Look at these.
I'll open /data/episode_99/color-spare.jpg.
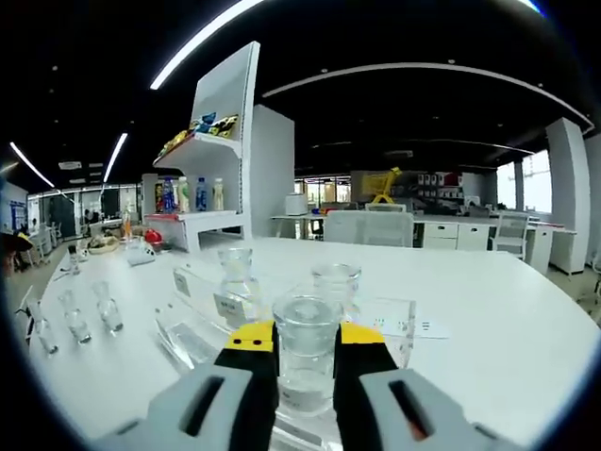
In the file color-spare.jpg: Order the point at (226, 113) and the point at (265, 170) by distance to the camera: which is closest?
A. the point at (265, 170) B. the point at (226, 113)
B.

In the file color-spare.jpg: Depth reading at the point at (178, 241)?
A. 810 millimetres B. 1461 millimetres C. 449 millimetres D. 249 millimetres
A.

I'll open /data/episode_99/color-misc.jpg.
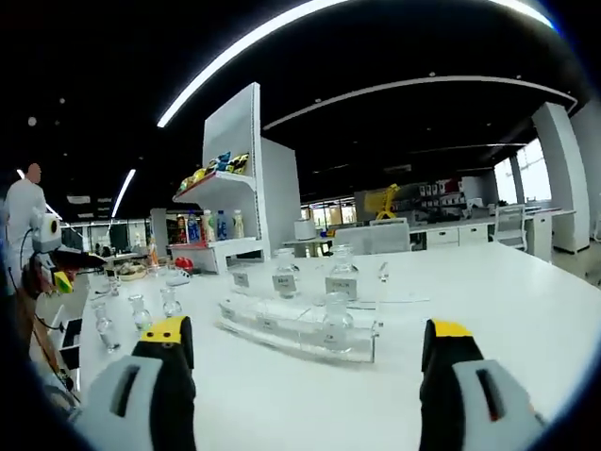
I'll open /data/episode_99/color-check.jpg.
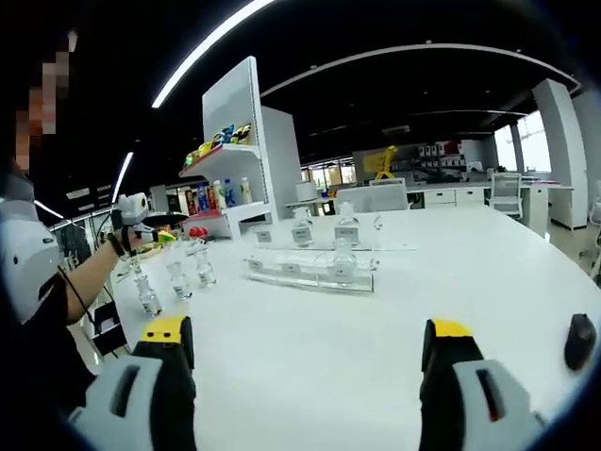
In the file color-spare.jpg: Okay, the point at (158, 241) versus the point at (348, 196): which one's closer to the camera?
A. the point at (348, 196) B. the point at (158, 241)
B.

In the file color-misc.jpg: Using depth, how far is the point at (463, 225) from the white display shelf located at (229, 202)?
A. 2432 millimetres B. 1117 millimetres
A.

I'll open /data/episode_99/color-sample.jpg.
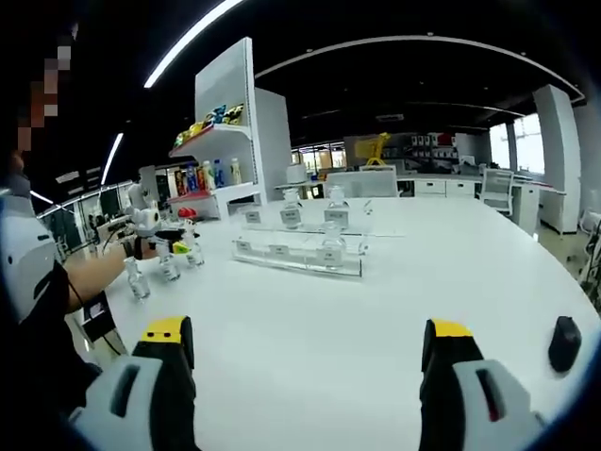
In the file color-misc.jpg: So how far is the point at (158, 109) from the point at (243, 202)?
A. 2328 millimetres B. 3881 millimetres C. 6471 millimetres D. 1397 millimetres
A.

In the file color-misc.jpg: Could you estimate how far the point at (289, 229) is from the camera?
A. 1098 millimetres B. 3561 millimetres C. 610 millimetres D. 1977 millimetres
B.

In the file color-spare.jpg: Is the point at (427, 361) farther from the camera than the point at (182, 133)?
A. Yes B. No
B.

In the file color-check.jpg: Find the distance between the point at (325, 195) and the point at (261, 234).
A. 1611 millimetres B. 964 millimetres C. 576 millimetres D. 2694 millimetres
D.

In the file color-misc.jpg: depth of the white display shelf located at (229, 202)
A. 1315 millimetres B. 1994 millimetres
A.

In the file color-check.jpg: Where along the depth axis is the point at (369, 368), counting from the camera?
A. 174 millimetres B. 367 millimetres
A.

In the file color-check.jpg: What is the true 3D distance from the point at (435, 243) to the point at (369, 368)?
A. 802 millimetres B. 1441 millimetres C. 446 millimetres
C.

